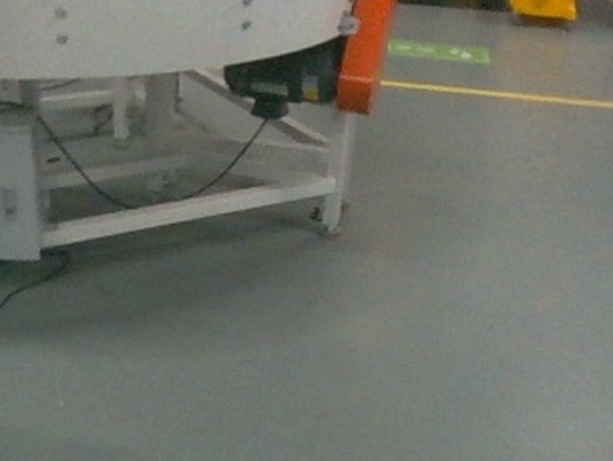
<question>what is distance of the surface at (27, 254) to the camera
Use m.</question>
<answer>~1.8 m</answer>
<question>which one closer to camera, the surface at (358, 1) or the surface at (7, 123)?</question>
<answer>the surface at (7, 123)</answer>
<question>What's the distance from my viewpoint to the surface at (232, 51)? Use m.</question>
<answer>~1.7 m</answer>
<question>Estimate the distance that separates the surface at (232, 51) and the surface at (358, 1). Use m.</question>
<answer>~0.4 m</answer>
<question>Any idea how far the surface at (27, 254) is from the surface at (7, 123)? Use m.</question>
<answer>~0.3 m</answer>
